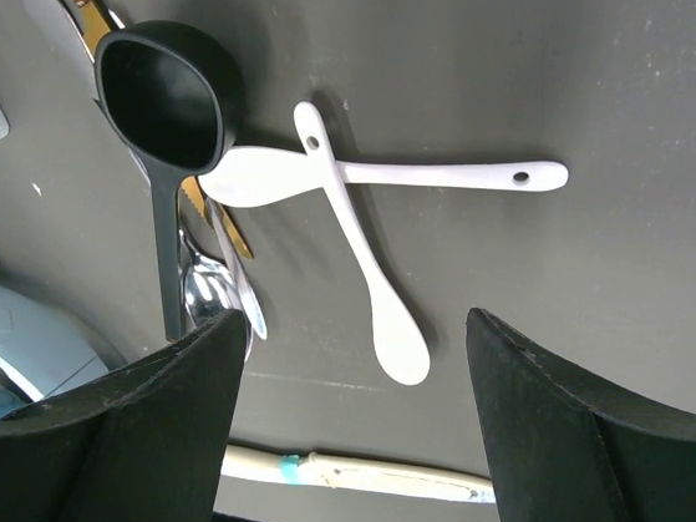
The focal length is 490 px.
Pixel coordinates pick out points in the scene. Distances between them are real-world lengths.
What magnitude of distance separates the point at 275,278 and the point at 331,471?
5.52 inches

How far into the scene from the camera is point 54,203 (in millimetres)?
242

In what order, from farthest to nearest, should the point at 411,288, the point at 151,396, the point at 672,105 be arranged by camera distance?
1. the point at 411,288
2. the point at 672,105
3. the point at 151,396

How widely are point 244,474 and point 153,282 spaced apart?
149mm

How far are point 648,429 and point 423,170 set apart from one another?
0.11m

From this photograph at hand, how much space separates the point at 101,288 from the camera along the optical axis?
271mm

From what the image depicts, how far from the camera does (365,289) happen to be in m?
0.21

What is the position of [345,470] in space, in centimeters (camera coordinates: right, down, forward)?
(-0.1, 12.4, 29.1)

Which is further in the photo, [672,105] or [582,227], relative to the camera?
[582,227]

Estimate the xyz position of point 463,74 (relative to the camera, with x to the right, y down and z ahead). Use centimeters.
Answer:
(3.5, -5.6, 14.5)

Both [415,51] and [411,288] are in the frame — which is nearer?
[415,51]

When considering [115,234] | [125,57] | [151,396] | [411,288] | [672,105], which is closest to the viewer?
[151,396]

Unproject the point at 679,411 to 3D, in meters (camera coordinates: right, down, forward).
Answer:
(0.052, 0.024, 0.074)

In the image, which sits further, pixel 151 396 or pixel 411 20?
pixel 411 20

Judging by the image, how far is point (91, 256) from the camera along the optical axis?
0.842 feet

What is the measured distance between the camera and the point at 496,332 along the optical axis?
0.397 ft

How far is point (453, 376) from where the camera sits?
0.735 feet

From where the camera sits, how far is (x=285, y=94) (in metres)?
0.17

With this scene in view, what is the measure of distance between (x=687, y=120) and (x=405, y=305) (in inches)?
4.70

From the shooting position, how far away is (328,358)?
0.803 ft

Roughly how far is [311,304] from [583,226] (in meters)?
0.12

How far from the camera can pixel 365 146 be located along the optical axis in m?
0.17
